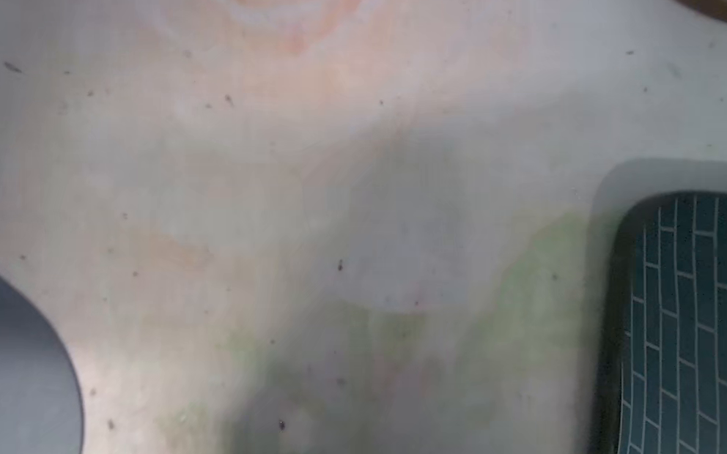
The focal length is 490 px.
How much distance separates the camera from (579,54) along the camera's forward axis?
112 mm

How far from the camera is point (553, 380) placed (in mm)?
111

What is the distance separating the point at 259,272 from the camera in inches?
4.29

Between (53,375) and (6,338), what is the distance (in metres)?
0.012

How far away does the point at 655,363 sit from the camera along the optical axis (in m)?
0.097

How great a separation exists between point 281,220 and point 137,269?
33 mm

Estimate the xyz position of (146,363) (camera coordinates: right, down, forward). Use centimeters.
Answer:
(-4.8, 2.9, 10.8)

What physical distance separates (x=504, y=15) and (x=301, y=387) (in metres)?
0.088

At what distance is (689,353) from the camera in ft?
0.291

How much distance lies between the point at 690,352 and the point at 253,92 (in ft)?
0.321

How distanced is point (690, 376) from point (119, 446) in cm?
11.7

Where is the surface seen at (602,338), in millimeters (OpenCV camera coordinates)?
(54, 24, 111)

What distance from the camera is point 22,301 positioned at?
0.107 m

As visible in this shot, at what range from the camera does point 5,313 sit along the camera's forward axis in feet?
0.349

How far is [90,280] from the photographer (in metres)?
0.108

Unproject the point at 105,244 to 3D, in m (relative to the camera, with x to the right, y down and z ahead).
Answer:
(-0.056, 0.004, 0.108)

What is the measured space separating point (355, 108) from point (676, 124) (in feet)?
0.233

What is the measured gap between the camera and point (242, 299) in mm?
109
